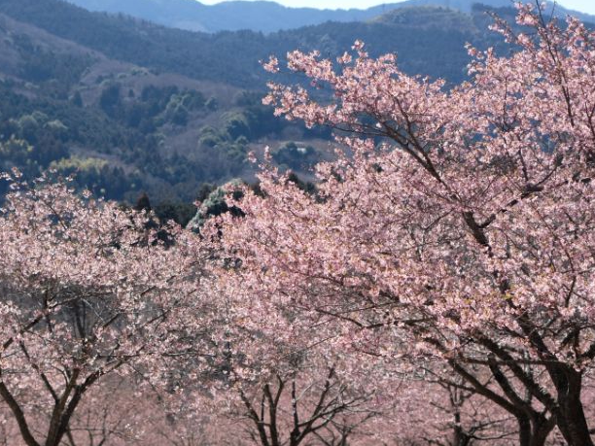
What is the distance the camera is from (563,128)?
13.0m

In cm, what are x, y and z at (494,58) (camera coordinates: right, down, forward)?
(337, -282, 1440)

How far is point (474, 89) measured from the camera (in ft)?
46.5

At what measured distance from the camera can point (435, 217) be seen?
49.4 feet

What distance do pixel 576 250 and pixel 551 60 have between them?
3.12 m

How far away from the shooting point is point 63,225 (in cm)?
2267

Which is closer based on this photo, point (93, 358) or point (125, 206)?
point (93, 358)

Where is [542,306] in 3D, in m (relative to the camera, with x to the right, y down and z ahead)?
(3.29, 1.13, 11.28)

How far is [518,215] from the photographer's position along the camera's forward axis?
42.0 ft

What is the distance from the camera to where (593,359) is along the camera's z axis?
1179cm

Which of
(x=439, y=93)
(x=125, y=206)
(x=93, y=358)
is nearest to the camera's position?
(x=439, y=93)

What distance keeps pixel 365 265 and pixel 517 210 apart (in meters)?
2.88

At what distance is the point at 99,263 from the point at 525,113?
9.12 metres

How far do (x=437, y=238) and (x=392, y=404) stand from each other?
14.1 metres

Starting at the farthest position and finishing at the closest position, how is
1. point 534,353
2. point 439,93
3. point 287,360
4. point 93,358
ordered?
point 287,360 → point 93,358 → point 439,93 → point 534,353

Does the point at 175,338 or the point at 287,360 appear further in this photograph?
the point at 287,360

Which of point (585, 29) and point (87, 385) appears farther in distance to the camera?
point (87, 385)

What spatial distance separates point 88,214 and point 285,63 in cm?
1535

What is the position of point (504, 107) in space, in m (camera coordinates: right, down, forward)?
(3.38, -1.90, 13.78)

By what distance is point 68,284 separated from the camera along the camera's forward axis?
704 inches

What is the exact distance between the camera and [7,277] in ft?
57.2

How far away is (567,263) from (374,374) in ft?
42.2

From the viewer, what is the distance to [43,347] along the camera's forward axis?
1617cm
